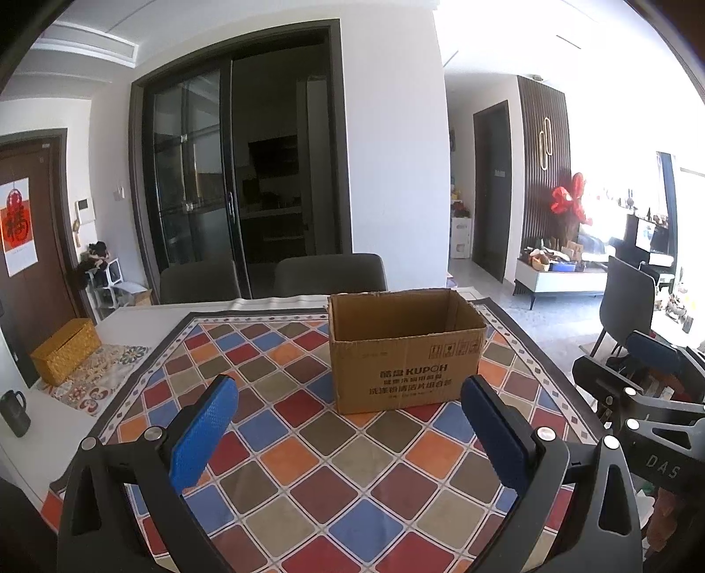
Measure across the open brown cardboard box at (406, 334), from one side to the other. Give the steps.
True size ≈ 20.4 cm
Edges: (404, 290), (411, 407)
Apparent size = √((411 - 404)² + (407 - 290)²) = 117 px
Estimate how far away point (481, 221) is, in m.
3.246
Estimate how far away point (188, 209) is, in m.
1.564
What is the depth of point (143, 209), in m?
1.471
